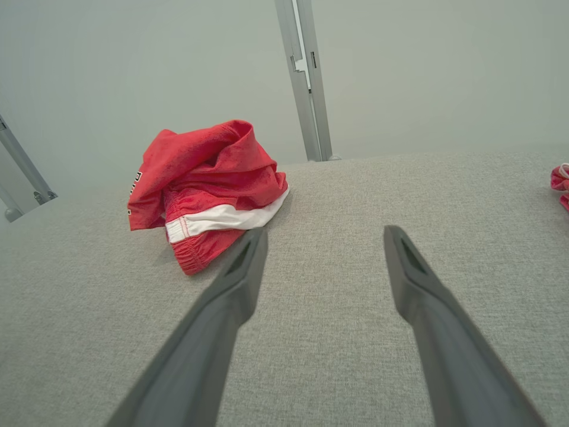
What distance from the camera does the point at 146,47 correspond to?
76.4cm

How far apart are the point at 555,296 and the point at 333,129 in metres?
0.659

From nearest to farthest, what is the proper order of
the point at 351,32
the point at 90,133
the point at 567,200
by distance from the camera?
the point at 567,200
the point at 351,32
the point at 90,133

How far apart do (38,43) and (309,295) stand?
3.472 ft

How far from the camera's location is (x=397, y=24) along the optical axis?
0.603 meters

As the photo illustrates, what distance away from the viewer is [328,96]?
730 millimetres

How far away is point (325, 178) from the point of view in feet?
1.342

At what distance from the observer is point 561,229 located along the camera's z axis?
0.761ft

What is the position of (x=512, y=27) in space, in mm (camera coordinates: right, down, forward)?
(475, -390, 544)

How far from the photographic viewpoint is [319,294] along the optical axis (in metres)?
0.236

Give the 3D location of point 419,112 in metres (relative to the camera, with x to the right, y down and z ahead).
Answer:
(0.335, -0.251, 0.689)

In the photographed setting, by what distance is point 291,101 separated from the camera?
75.1cm

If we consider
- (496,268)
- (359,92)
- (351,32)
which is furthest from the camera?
(359,92)

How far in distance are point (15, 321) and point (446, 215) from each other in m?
0.451

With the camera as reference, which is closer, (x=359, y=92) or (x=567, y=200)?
(x=567, y=200)

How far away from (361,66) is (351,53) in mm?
38

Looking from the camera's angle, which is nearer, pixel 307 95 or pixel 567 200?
pixel 567 200

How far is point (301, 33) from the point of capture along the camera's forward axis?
26.14 inches

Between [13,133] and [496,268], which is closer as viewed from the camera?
[496,268]

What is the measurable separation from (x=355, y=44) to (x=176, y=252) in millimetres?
623

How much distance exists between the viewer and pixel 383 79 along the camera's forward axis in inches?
26.42

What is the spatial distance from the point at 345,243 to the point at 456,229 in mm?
106

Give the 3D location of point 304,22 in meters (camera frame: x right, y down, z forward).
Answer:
(0.045, -0.432, 0.650)
